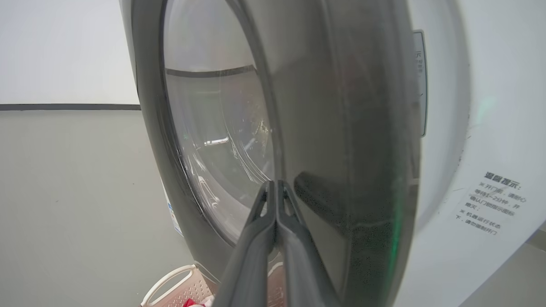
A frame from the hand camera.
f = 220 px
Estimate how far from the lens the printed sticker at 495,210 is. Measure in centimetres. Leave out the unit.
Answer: 16.1
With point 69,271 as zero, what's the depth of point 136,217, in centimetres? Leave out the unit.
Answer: 18.0
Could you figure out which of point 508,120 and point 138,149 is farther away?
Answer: point 138,149
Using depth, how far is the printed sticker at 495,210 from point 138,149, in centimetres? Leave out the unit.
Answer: 122.2
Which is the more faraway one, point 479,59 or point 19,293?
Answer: point 19,293
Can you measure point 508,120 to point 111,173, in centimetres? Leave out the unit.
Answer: 112.5
